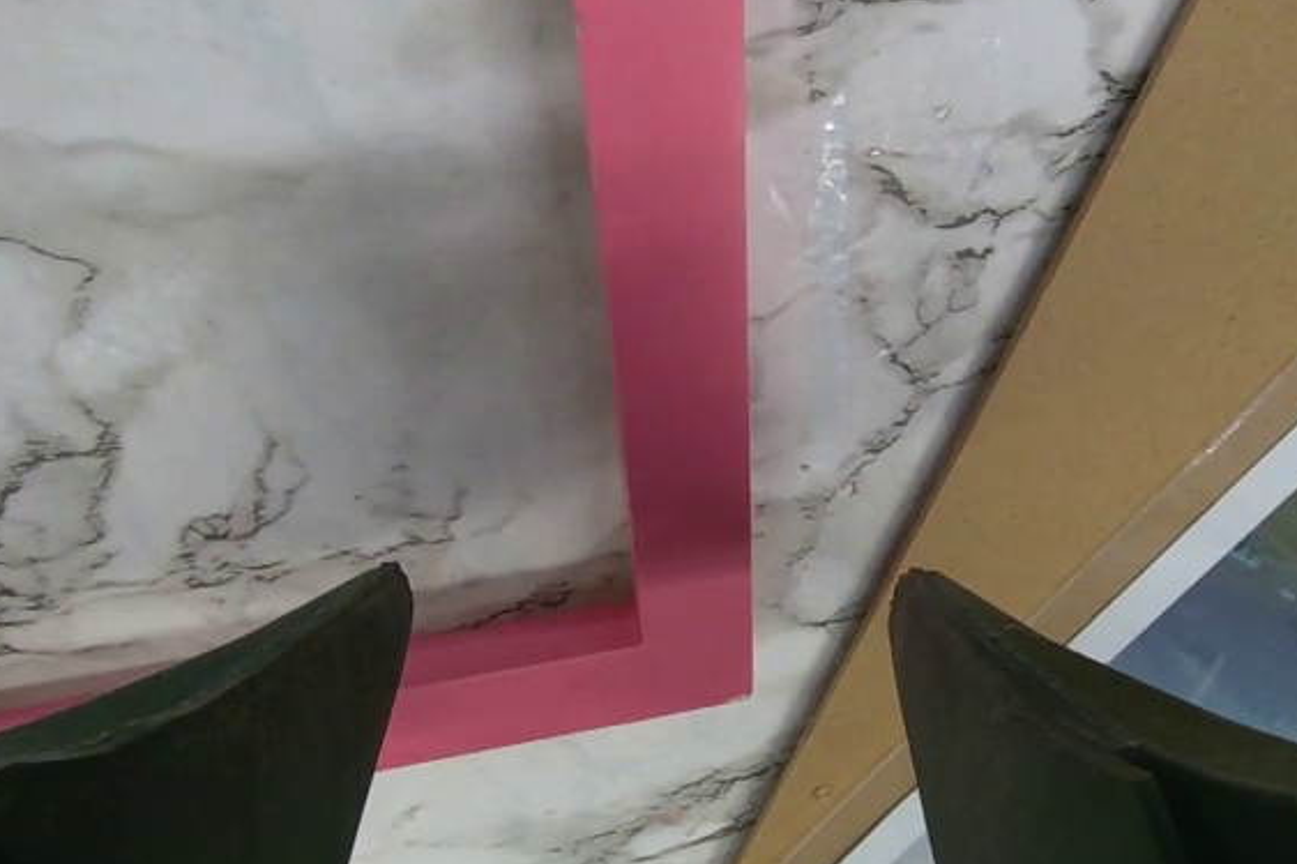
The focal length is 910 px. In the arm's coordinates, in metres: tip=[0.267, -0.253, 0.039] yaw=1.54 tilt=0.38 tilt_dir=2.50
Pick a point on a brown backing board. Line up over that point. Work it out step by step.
Brown backing board: at (1256, 196)
Where the gripper would land: (645, 564)
Gap right in the picture ≈ 0.111 m
Gap up in the picture ≈ 0.053 m
Picture right, in the arm's axes = (cos(yaw), sin(yaw)) = (cos(1.54), sin(1.54)) = (0.031, 1.000)
Picture up, in the arm's axes = (-sin(yaw), cos(yaw)) = (-1.000, 0.031)
Move = gap right × picture right + gap up × picture up = 0.111 × (0.031, 1.000) + 0.053 × (-1.000, 0.031) = (-0.050, 0.113) m
Goal = tip + move = (0.267, -0.253) + (-0.050, 0.113) = (0.217, -0.140) m
Distance to move = √((-0.050)² + 0.113²) = 0.124 m
Lined up to begin with (within 0.02 m)? 0.124 ≥ 0.02, so no
